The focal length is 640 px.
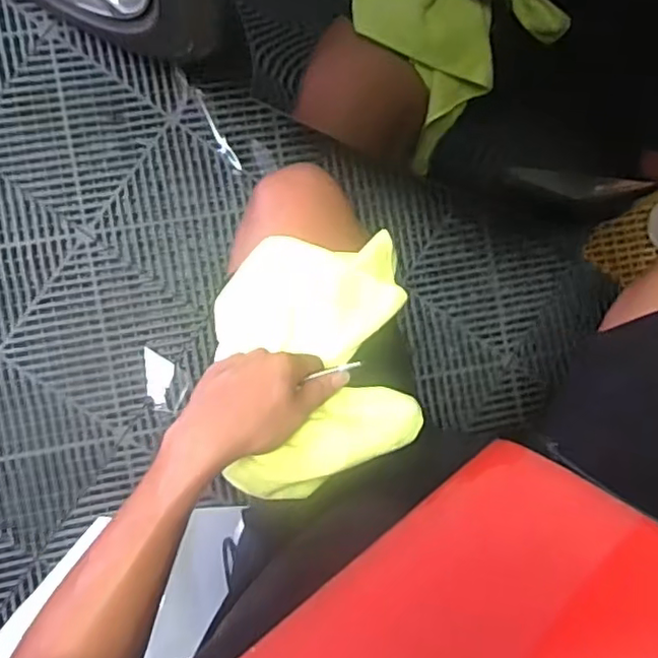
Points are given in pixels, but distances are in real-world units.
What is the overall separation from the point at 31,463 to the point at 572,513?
2.756 feet

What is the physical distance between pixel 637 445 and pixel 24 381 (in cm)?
74.0

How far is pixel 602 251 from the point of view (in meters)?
0.976

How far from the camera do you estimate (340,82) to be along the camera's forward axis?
65.3 centimetres

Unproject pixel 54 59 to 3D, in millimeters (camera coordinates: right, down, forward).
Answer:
(-374, -367, 865)

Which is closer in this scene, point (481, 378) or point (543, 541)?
point (543, 541)

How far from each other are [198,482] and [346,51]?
1.456 feet

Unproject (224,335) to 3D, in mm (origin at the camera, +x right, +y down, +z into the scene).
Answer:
(-98, 6, 599)

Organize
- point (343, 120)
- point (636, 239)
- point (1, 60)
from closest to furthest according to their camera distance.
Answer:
1. point (343, 120)
2. point (1, 60)
3. point (636, 239)

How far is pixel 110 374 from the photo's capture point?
0.867 m

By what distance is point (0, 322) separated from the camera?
0.850m

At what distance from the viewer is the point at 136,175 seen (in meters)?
0.872

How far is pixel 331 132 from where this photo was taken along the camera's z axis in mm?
676

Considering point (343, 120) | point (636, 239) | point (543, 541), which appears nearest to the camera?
point (543, 541)

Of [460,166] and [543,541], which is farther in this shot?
[460,166]

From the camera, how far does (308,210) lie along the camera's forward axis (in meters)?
0.677

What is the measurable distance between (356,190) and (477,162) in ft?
0.600

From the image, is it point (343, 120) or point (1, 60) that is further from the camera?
point (1, 60)

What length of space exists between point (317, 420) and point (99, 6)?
0.557 metres

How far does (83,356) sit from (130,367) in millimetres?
64

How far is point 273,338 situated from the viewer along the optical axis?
60.1 cm

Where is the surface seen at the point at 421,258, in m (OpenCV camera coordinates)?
(0.136, -0.103, 0.928)

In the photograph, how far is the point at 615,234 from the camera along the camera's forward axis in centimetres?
97.5
